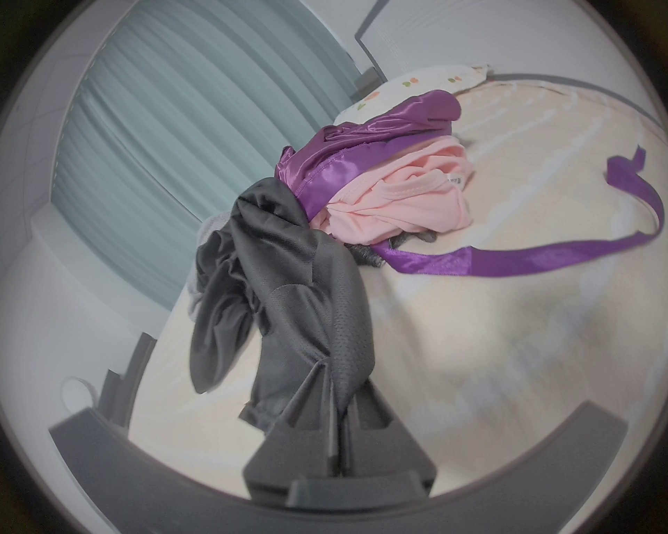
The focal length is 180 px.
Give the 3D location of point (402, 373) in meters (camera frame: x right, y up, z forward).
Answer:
(0.037, -0.058, 0.086)

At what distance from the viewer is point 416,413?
0.068 m

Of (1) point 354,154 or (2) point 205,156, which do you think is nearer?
(1) point 354,154

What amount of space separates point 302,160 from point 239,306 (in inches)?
7.34

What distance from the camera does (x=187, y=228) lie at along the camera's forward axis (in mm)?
1329

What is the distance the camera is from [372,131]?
15.4cm

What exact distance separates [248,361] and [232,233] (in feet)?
0.495

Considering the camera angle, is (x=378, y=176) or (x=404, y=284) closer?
(x=404, y=284)

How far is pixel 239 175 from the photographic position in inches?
45.91

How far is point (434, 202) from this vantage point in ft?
0.377

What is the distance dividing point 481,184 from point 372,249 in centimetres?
11.3

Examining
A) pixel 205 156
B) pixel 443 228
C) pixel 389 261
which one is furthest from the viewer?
pixel 205 156

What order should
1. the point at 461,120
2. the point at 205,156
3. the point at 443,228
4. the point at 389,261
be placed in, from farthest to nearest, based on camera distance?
the point at 205,156 → the point at 461,120 → the point at 389,261 → the point at 443,228

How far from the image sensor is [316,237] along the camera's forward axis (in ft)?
0.515

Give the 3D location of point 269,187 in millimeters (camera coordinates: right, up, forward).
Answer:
(-77, 96, 200)

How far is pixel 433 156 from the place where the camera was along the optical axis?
126 millimetres

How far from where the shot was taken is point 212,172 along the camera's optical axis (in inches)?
43.47

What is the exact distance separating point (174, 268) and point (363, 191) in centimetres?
224.6

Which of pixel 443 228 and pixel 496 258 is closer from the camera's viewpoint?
pixel 496 258

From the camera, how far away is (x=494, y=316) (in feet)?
0.236

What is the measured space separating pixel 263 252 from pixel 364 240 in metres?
0.098

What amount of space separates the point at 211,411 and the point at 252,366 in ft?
0.317

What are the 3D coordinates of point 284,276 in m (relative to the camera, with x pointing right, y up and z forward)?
(-0.042, -0.008, 0.149)
